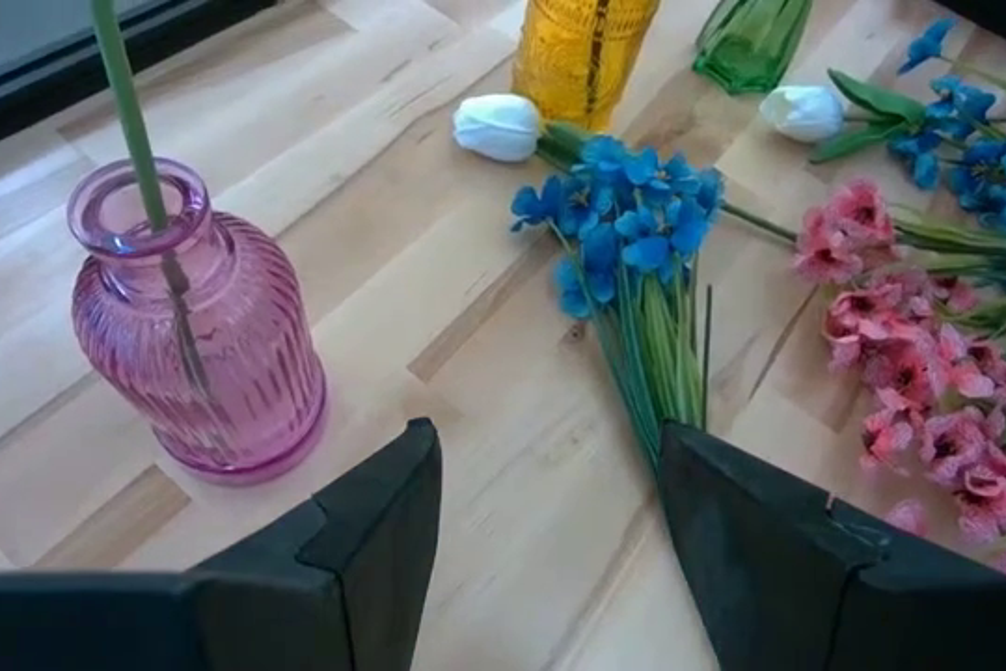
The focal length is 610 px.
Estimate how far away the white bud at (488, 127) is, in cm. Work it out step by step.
Physical span ≈ 4.6 cm
Edge pixels: (453, 127), (539, 127)
Span in pixels = 539 - 453 = 86 px
Depth = focal length * physical span / span in pixels = 610 * 4.6 / 86 = 32.6 cm
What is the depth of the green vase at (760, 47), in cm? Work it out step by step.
Physical span ≈ 6.0 cm
Edge pixels: (697, 47), (796, 47)
Span in pixels = 796 - 697 = 99 px
Depth = focal length * physical span / span in pixels = 610 * 6.0 / 99 = 37.0 cm
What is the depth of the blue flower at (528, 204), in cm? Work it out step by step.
Physical span ≈ 2.7 cm
Edge pixels: (511, 210), (561, 195)
Span in pixels = sqrt((561 - 511)^2 + (210 - 195)^2) = 52 px
Depth = focal length * physical span / span in pixels = 610 * 2.7 / 52 = 31.7 cm
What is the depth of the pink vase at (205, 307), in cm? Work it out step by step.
Physical span ≈ 5.9 cm
Edge pixels: (114, 387), (276, 247)
Span in pixels = sqrt((276 - 114)^2 + (387 - 247)^2) = 214 px
Depth = focal length * physical span / span in pixels = 610 * 5.9 / 214 = 16.8 cm
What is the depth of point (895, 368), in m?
0.283
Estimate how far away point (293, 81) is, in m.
0.344
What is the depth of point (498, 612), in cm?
22.7
